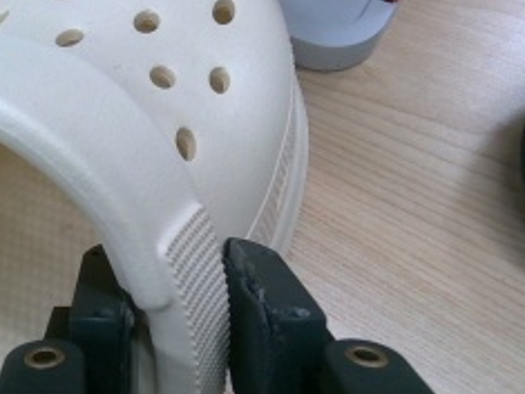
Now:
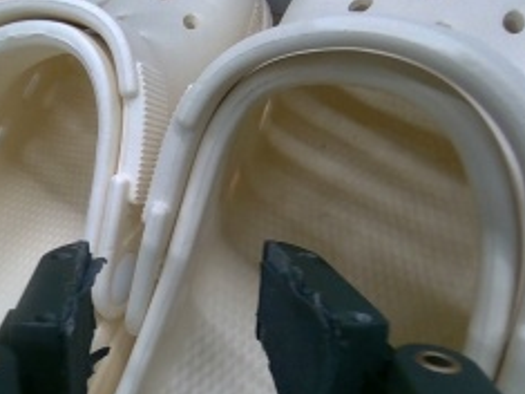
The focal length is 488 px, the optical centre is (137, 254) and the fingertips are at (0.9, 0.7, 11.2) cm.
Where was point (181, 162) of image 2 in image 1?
out of view
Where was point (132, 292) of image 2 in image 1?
out of view
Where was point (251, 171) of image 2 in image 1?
out of view
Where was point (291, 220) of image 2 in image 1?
[31, 237]
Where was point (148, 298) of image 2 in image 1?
out of view
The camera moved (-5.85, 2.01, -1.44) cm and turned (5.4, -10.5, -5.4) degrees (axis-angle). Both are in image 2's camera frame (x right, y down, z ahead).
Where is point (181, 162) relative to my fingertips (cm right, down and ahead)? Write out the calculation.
In image 1: out of view, so can't triangulate
Estimated depth ≈ 11.5 cm
Right of the camera = (x - centre x) * depth / focal length = (181 - 137) * 11.5 / 488 = 1.0 cm
Down from the camera = (y - centre y) * depth / focal length = (162 - 254) * 11.5 / 488 = -2.2 cm
From the fingertips = (right, down, depth) - fingertips = (1.0, -2.2, 11.5) - (0.9, 0.7, 11.2) = (0.1, -2.9, 0.3) cm
Between the fingers? no
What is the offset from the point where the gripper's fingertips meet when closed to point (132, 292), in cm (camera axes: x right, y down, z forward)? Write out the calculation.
In image 1: out of view, so can't triangulate
Estimated depth ≈ 12.8 cm
Right of the camera = (x - centre x) * depth / focal length = (132 - 137) * 12.8 / 488 = -0.1 cm
Down from the camera = (y - centre y) * depth / focal length = (292 - 254) * 12.8 / 488 = 1.0 cm
From the fingertips = (right, down, depth) - fingertips = (-0.1, 1.0, 12.8) - (0.9, 0.7, 11.2) = (-1.0, 0.3, 1.6) cm
Between the fingers? maybe
